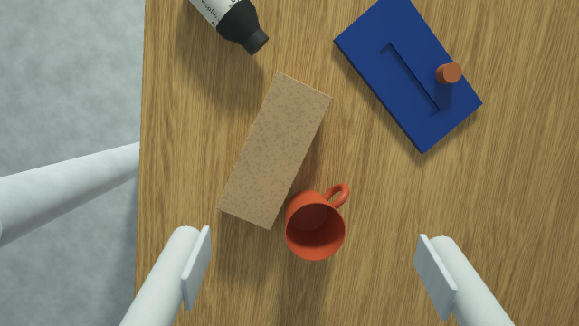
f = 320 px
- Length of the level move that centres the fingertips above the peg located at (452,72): 23.4 centimetres
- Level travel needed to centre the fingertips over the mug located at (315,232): 9.5 centimetres
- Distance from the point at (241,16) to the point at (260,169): 17.0 centimetres
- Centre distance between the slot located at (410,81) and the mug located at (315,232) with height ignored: 21.7 centimetres
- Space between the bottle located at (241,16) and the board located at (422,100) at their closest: 8.2 centimetres
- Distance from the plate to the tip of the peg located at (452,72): 1.8 centimetres
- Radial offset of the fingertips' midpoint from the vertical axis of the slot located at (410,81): 18.9 centimetres
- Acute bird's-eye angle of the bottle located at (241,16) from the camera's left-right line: 48 deg
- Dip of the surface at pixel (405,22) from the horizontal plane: 0 deg
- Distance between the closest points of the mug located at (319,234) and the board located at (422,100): 11.0 centimetres
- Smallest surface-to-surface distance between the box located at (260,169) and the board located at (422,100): 5.3 centimetres
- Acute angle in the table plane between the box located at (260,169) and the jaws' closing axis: 67 deg
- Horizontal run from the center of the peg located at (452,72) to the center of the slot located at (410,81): 4.6 centimetres
